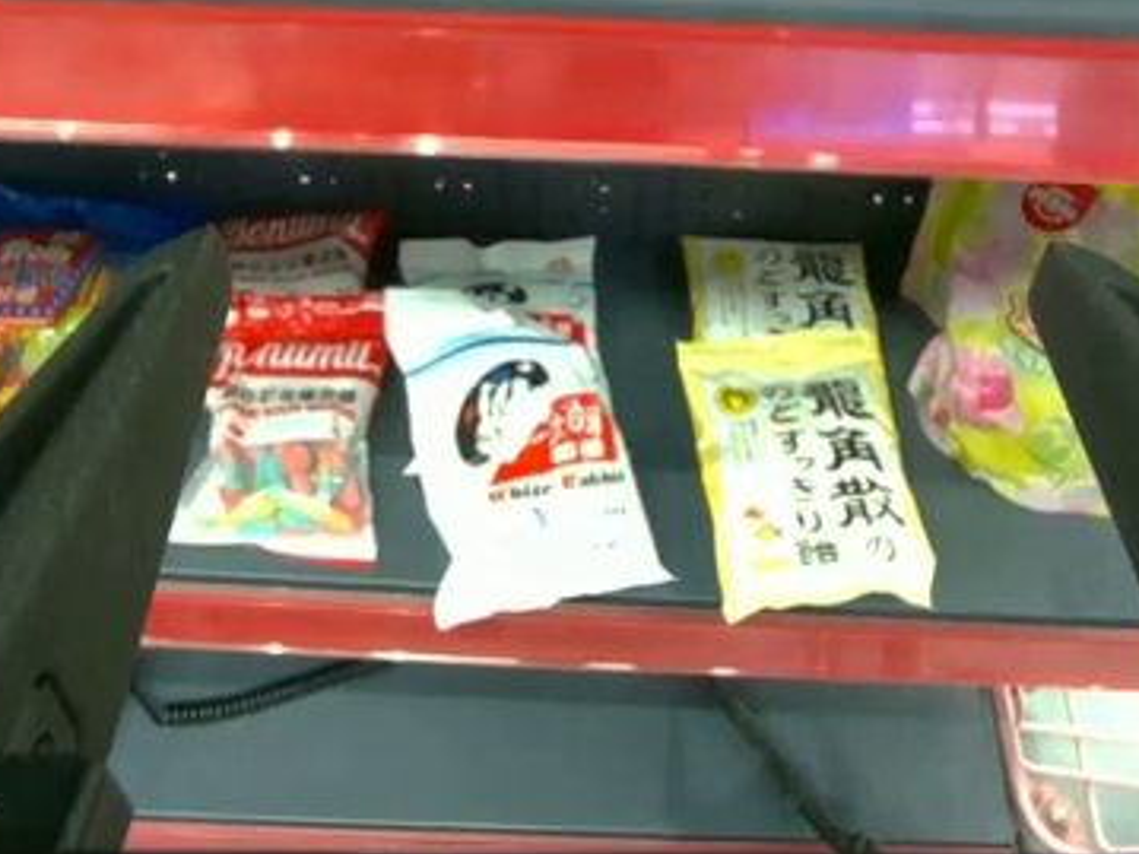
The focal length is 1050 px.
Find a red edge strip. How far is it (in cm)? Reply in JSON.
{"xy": [214, 617], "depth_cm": 55.1}
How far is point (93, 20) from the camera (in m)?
0.281
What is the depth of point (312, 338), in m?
0.617
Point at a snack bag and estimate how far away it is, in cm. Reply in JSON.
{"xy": [521, 468], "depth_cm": 55.9}
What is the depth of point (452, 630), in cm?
54.7
